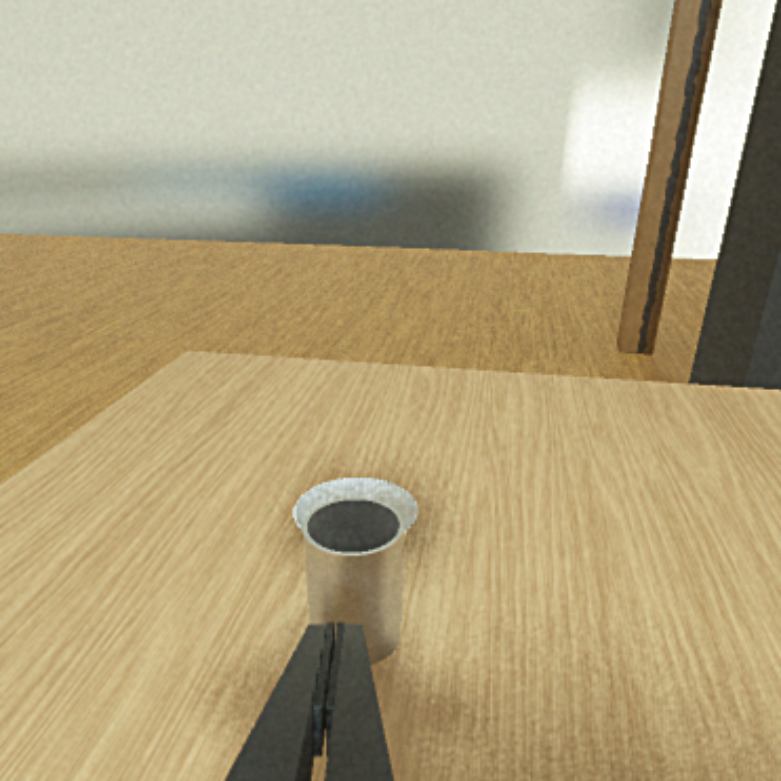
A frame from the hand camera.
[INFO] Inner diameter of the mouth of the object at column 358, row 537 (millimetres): 41 millimeters
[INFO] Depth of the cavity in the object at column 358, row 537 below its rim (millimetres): 60 millimeters
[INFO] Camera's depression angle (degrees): 23 deg
